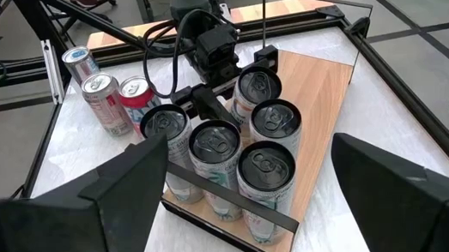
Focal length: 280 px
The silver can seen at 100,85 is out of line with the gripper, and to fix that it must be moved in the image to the right.
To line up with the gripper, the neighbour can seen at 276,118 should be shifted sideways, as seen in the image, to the left.
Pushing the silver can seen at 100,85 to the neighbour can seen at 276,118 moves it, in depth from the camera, closer
